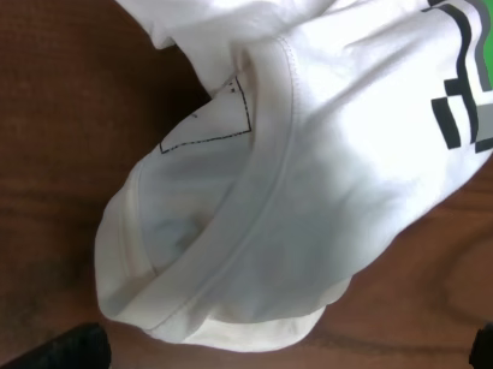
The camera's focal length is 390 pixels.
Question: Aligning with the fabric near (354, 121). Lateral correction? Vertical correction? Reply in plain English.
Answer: Adjust 2.6 cm right and 3.0 cm up.

